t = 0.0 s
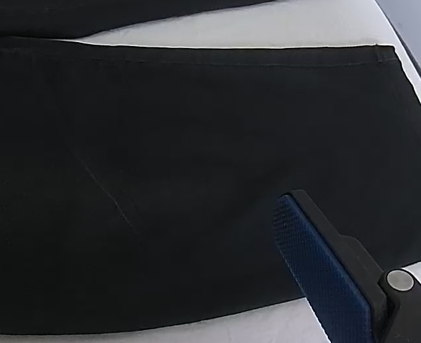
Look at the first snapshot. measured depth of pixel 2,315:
18 centimetres
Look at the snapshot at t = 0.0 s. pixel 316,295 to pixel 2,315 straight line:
16 centimetres
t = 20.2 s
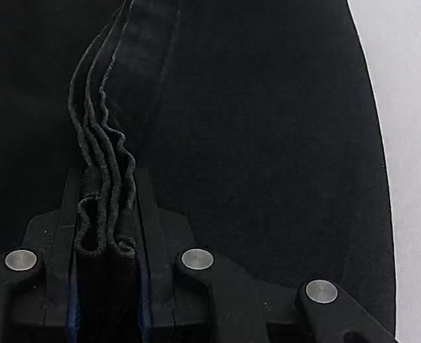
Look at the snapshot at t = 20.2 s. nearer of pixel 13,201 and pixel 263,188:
pixel 13,201
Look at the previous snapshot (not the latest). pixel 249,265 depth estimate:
23 centimetres
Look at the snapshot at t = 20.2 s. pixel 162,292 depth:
8 centimetres
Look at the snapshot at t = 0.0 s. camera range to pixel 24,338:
18 centimetres
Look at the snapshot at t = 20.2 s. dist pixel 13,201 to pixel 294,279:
9 centimetres
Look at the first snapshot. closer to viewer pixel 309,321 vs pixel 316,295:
pixel 316,295
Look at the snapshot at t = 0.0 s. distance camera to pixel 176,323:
21 centimetres
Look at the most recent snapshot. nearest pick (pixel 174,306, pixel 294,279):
pixel 174,306
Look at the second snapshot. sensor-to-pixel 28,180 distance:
12 centimetres
